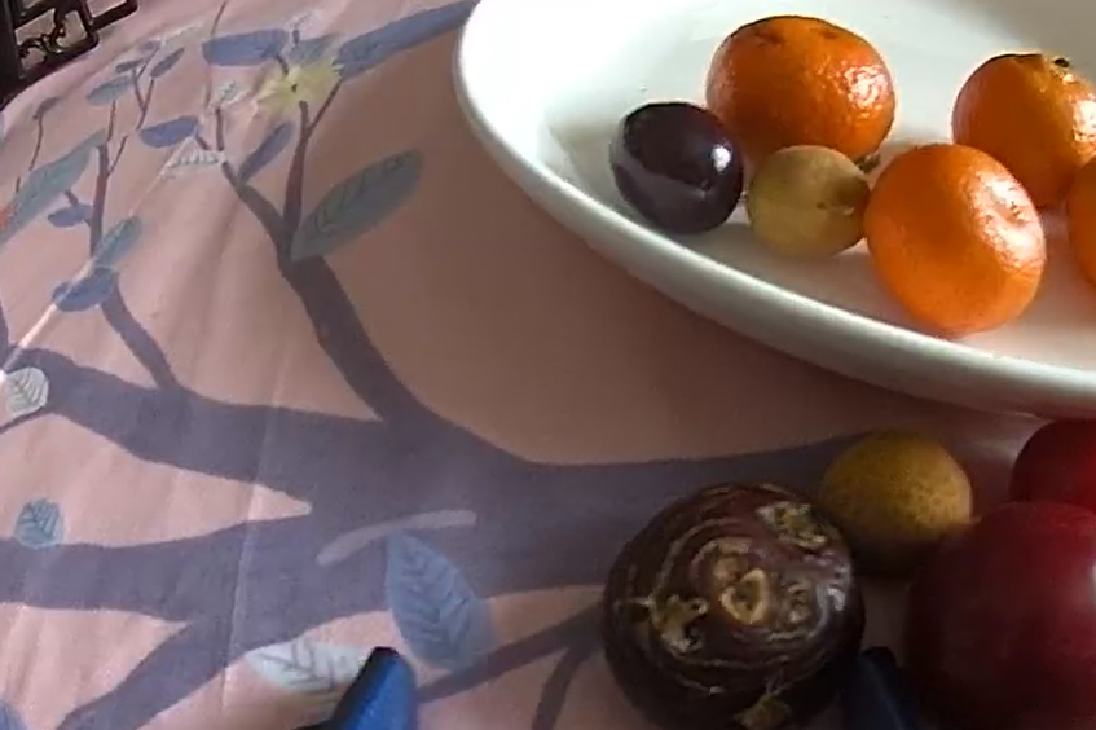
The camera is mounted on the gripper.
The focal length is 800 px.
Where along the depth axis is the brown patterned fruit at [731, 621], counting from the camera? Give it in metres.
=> 0.11m
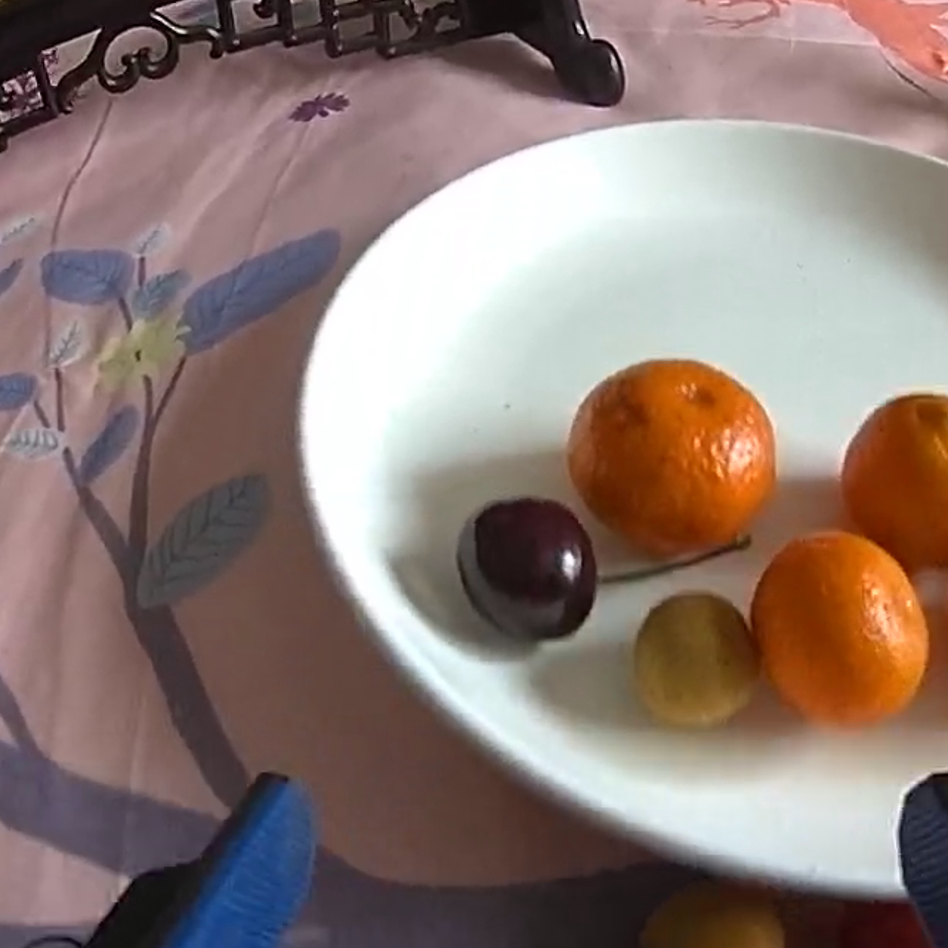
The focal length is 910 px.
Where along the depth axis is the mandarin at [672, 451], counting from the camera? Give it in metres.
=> 0.18m
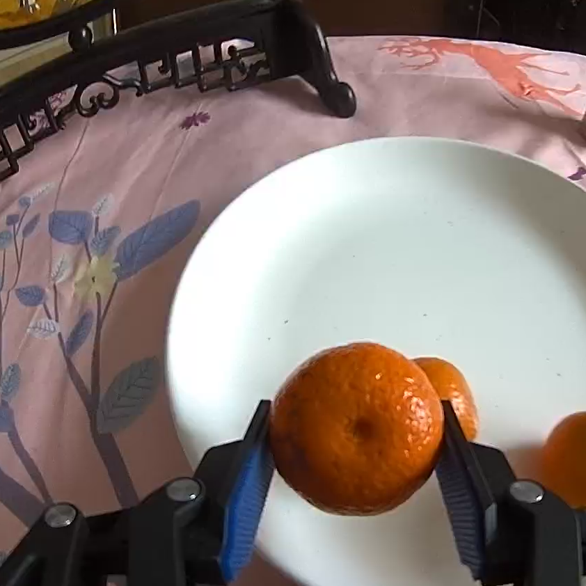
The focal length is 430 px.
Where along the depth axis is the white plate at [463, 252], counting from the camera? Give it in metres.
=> 0.24m
